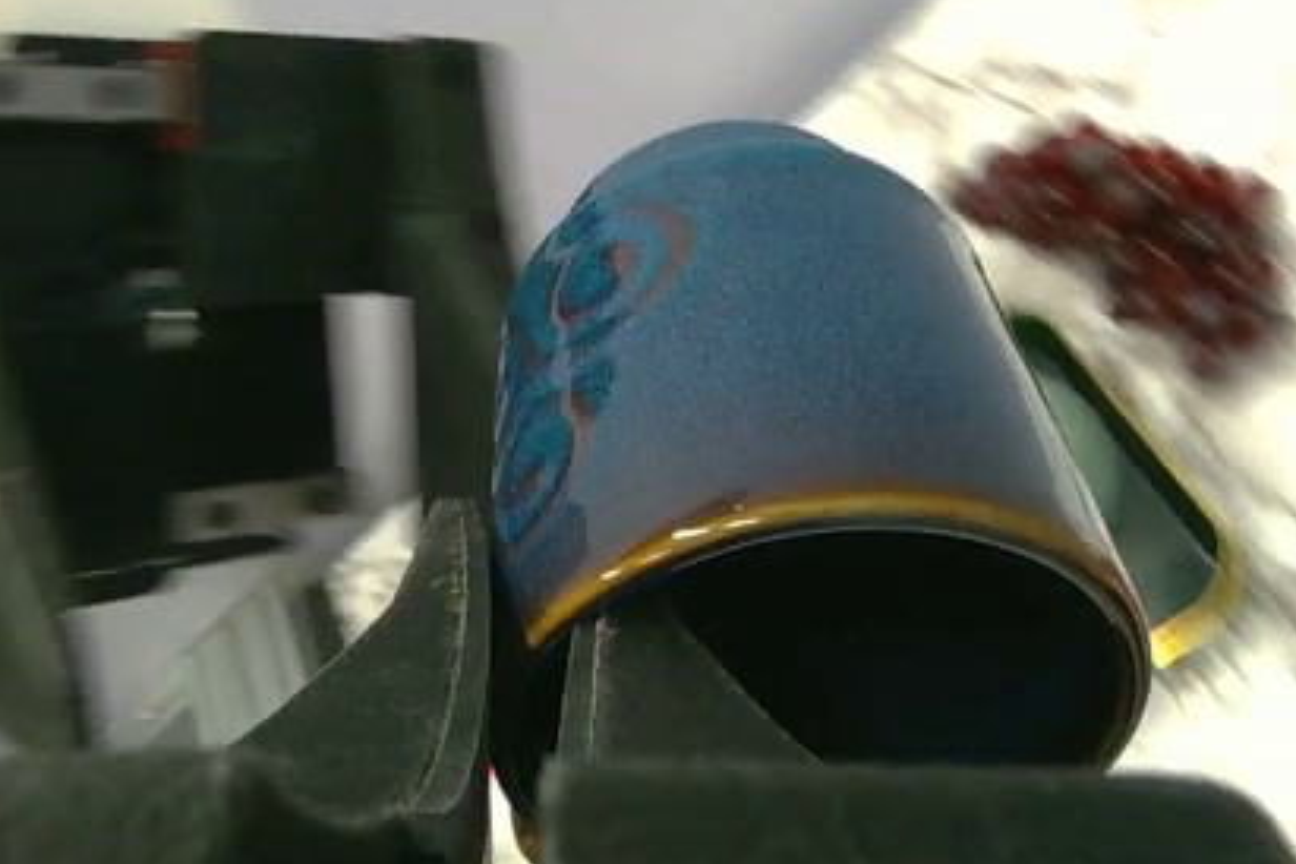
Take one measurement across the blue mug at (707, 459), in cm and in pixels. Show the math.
Physical size: about 5.7 cm
Edges: (492, 476), (1058, 432)
Size in pixels = sqrt((1058 - 492)^2 + (476 - 432)^2) = 568 px
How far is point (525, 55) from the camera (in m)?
0.709
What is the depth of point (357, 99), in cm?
23.9
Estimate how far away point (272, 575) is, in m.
0.853
